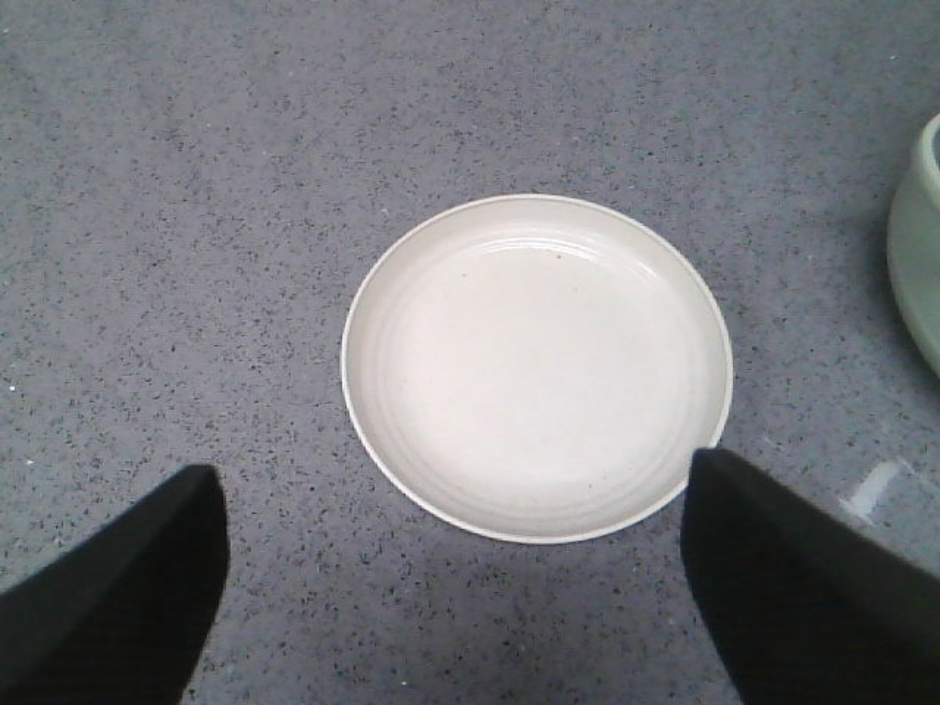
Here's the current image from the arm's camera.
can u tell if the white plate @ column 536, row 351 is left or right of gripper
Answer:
Right.
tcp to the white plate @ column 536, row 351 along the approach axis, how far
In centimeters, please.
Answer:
25.7 centimeters.
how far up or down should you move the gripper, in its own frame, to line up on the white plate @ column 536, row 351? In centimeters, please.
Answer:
Down 8.8 centimeters.
